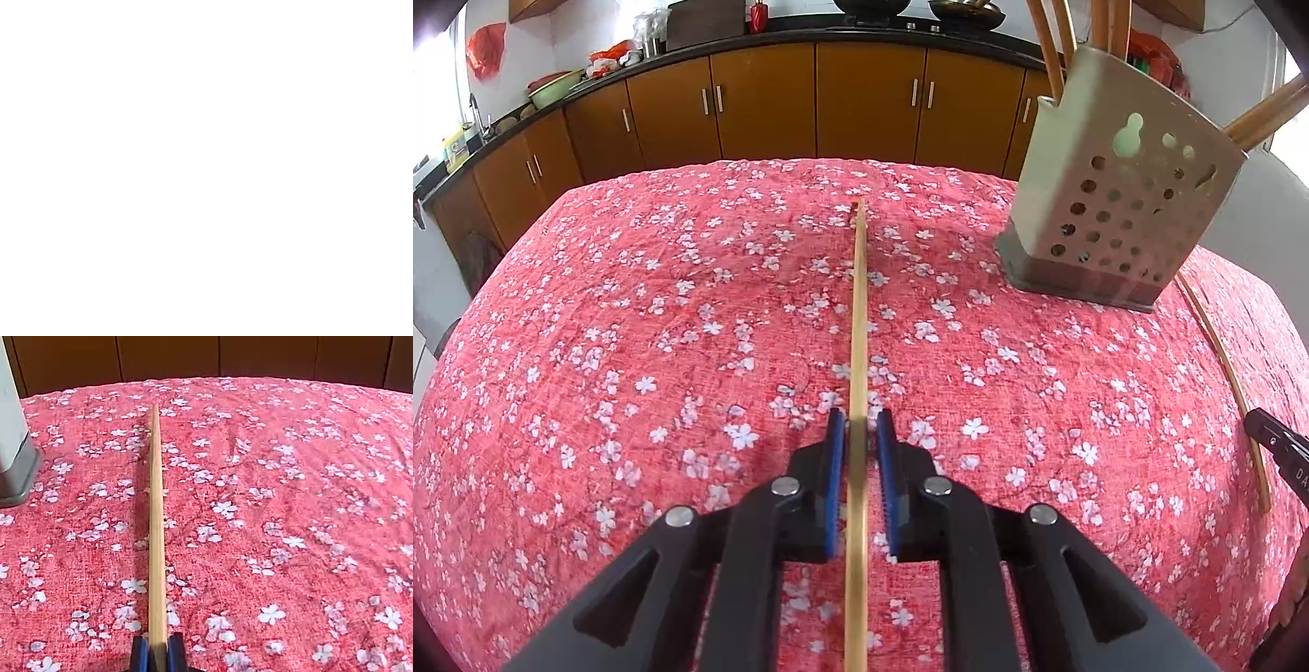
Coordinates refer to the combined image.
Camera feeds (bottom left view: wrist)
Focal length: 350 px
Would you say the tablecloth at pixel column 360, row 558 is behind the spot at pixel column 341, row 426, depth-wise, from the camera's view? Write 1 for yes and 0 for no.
0
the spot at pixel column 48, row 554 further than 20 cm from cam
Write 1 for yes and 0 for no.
0
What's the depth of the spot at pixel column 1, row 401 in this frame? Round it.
about 16 cm
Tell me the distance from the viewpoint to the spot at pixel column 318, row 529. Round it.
about 18 cm
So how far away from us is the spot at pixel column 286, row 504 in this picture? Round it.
about 19 cm
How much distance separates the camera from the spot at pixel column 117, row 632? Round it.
about 13 cm
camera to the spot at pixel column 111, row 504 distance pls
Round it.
about 18 cm
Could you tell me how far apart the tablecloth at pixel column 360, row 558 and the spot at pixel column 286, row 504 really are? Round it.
about 5 cm
